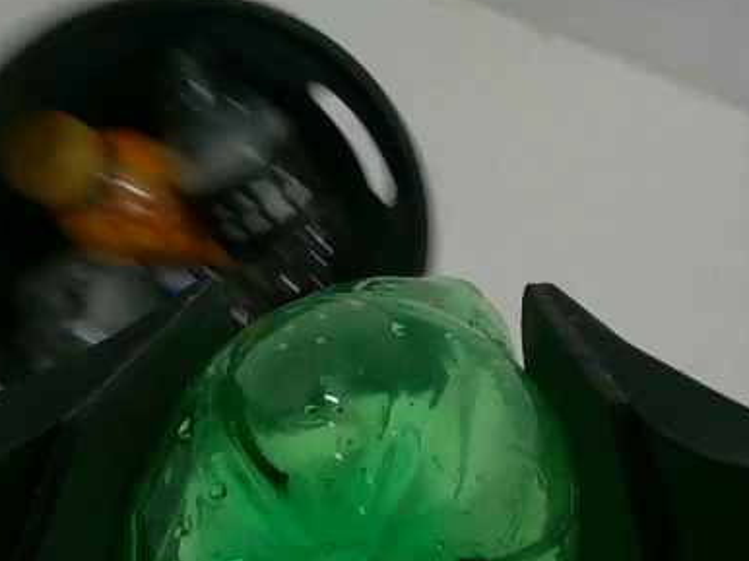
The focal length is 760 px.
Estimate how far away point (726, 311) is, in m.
0.744
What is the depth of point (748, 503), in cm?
5.1
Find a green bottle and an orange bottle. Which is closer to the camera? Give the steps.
Green bottle: pixel (356, 495), depth ≈ 9.3 cm
Orange bottle: pixel (107, 185), depth ≈ 32.8 cm
Depths: 9.3 < 32.8
Closer to the camera: green bottle
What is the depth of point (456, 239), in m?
0.630
